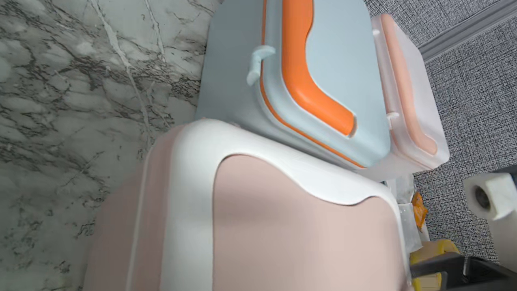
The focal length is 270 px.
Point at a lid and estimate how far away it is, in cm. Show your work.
Pixel: (410, 106)
Edges: (385, 13), (426, 168)
Size in pixels = √((426 − 385)² + (168 − 13)²) = 160 px
Real size ≈ 22.2 cm
Distance = focal length × real size / size in pixels = 270 × 22.2 / 160 = 37.5 cm
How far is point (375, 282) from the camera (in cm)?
17.9
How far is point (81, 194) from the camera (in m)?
0.21
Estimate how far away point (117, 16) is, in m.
0.27
